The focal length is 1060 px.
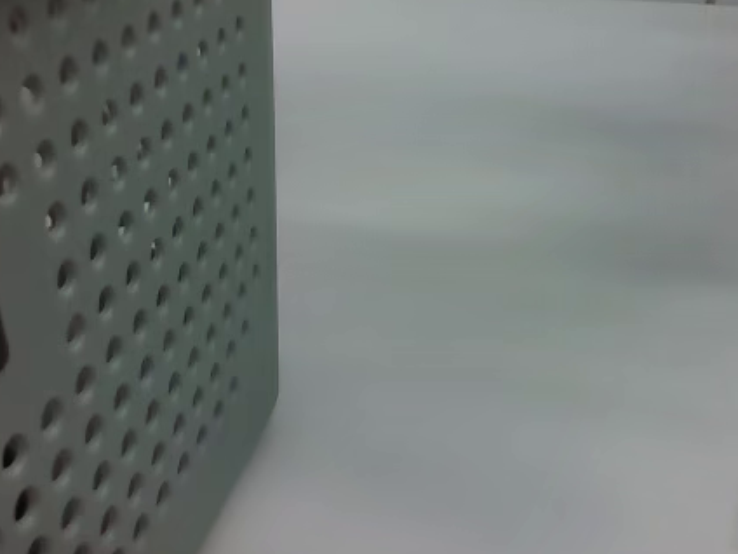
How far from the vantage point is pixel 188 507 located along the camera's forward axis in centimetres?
23.4

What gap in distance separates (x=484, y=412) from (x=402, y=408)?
0.079ft

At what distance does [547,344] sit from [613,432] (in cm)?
5.1

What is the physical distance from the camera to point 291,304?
0.372m

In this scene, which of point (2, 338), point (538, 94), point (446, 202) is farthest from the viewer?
point (538, 94)

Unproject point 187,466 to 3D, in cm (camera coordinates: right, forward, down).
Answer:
(-3.9, 23.1, 4.1)

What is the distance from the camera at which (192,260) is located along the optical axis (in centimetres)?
22.1

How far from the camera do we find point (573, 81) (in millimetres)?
591

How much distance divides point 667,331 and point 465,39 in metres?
0.363

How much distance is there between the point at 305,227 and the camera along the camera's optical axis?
1.400 feet

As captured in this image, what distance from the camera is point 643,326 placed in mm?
354

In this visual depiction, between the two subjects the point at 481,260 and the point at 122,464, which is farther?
the point at 481,260

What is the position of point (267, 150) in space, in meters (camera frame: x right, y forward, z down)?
(-0.025, 0.260, -0.031)

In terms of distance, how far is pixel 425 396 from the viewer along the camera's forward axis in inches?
12.58

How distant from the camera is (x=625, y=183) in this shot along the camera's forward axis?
46.0 centimetres

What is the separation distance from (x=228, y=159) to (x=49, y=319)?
0.076 m

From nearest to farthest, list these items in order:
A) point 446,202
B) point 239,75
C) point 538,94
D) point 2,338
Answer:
point 2,338 → point 239,75 → point 446,202 → point 538,94

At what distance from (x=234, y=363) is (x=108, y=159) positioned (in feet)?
0.272

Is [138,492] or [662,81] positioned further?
[662,81]

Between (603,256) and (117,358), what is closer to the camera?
(117,358)

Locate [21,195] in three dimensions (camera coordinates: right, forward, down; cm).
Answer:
(-5.1, 15.9, -1.2)

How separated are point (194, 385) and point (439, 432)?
98mm

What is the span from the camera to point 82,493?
18.6cm
